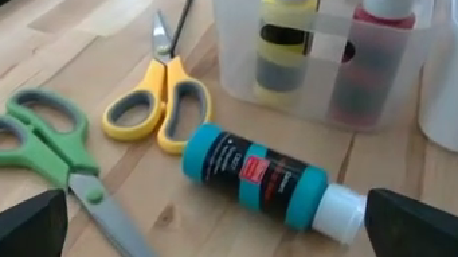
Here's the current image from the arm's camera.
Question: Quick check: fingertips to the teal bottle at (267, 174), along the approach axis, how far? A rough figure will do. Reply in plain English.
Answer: 4 inches.

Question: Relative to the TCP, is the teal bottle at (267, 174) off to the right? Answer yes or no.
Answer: Yes

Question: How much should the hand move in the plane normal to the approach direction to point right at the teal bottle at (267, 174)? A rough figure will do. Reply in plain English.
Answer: The gripper should go 1 inch to the right and 2 inches down.

